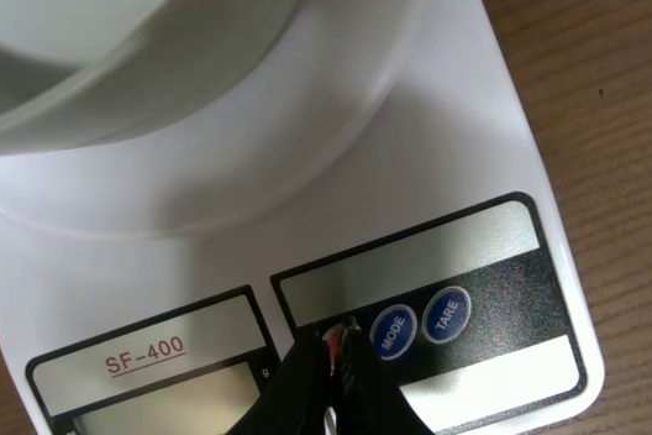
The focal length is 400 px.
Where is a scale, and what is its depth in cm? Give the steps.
Pixel: (154, 291)
Edge pixels: (5, 358), (543, 168)
Apparent size = √((543 - 5)² + (358 - 168)²) = 571 px
Physical size ≈ 15.2 cm
Distance from the camera = focal length · physical size / apparent size = 400 · 15.2 / 571 = 10.6 cm
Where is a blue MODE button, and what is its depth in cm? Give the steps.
Pixel: (394, 329)
Edge pixels: (378, 315), (409, 346)
Apparent size = √((409 - 378)² + (346 - 315)²) = 44 px
Physical size ≈ 1.1 cm
Distance from the camera = focal length · physical size / apparent size = 400 · 1.1 / 44 = 10.0 cm
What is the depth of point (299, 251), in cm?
10.3
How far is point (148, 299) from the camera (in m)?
0.11
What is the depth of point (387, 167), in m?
0.10
